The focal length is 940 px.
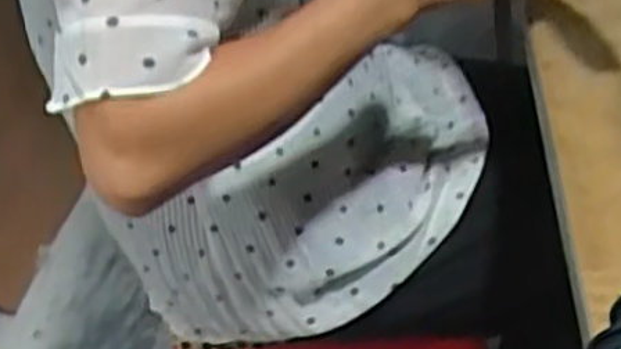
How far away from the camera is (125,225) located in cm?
76.1

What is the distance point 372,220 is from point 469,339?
0.180 metres

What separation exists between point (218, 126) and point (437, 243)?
268 mm

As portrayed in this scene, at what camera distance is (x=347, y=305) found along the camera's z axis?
2.553 feet

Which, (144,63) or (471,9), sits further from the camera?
(471,9)

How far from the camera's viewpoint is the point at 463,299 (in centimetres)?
82.7

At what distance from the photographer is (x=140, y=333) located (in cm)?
155.8

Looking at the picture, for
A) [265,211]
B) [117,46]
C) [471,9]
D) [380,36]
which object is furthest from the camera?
[471,9]

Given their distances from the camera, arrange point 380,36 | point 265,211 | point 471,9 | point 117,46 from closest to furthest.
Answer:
1. point 117,46
2. point 380,36
3. point 265,211
4. point 471,9

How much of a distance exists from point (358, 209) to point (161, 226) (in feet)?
0.510

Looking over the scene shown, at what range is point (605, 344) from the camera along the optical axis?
0.386m

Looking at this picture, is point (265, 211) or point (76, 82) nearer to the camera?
point (76, 82)

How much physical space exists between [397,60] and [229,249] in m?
0.280

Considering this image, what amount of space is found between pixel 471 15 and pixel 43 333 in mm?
987

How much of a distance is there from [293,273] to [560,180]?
0.884ft

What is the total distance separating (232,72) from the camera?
581 mm

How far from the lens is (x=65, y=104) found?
1.922 ft

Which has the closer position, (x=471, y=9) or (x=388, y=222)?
(x=388, y=222)

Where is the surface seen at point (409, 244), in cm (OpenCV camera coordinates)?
(8.2, 5.8, 77.4)

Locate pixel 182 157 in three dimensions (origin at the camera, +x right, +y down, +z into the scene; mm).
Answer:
(-79, -11, 595)

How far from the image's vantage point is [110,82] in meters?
0.556

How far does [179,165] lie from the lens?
598mm

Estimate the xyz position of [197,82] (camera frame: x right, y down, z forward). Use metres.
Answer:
(-0.067, -0.055, 0.564)
